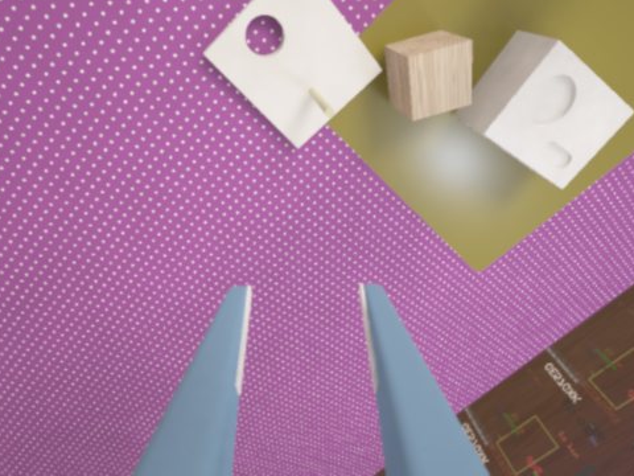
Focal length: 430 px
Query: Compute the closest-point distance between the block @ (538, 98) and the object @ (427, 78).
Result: 26 mm
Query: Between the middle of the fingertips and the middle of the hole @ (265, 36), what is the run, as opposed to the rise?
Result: 41 mm
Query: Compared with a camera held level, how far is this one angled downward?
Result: 54 degrees
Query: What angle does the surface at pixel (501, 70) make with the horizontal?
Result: 90 degrees
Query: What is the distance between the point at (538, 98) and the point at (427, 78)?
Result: 103 mm
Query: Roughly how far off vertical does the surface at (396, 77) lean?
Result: 0 degrees
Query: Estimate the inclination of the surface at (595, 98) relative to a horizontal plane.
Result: 0 degrees
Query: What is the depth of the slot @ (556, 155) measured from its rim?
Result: 4 mm
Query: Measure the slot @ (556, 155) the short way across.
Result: 16 mm
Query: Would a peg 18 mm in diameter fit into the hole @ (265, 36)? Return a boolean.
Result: True
